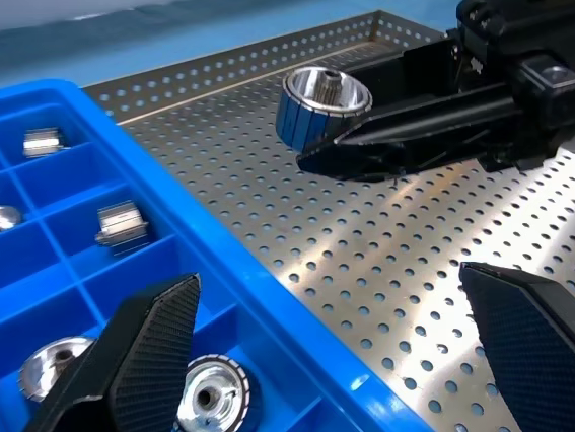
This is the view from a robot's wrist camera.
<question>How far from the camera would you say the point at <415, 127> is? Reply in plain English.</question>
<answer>The depth of the point at <415, 127> is 13.1 cm.</answer>
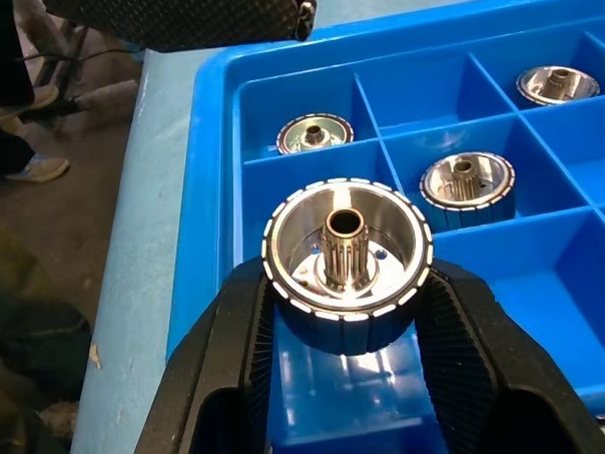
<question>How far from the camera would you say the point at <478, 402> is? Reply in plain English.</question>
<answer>The depth of the point at <478, 402> is 6.5 cm.</answer>
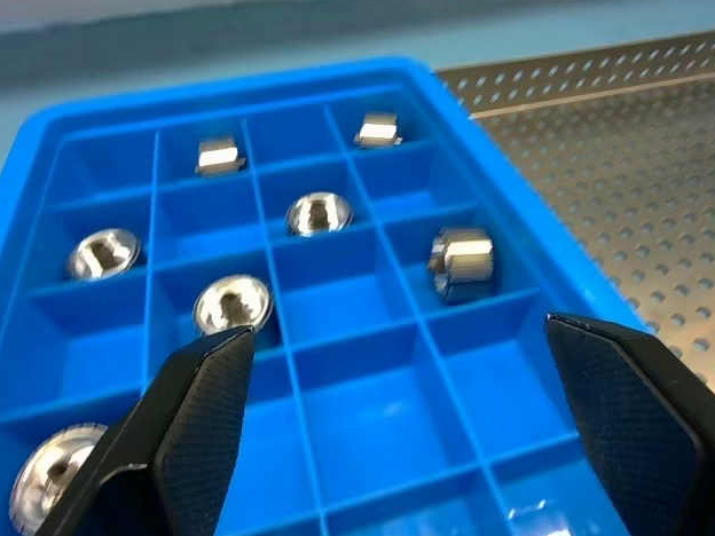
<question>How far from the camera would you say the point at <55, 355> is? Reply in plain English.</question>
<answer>The depth of the point at <55, 355> is 19.7 cm.</answer>
